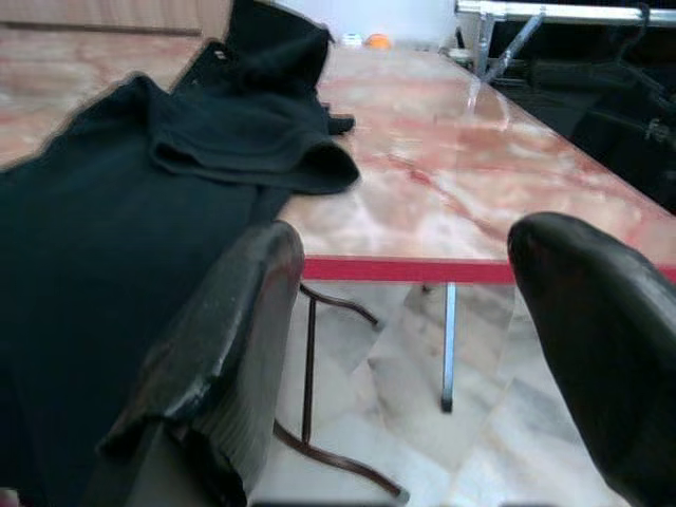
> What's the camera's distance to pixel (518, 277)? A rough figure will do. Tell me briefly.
Estimated at 0.10 m.
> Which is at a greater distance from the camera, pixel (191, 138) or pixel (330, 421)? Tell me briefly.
Pixel (330, 421).
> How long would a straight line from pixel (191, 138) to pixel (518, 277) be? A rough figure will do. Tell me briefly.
Close to 0.27 m.
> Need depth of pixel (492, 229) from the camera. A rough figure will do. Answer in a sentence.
It's 0.25 m away.
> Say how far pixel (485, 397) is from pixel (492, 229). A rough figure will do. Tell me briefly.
roughly 0.96 m
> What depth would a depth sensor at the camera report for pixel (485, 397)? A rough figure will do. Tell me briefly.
Somewhere near 1.08 m.
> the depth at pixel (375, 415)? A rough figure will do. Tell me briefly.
Somewhere near 1.01 m.
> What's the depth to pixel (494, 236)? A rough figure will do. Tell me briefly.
Approximately 0.24 m.
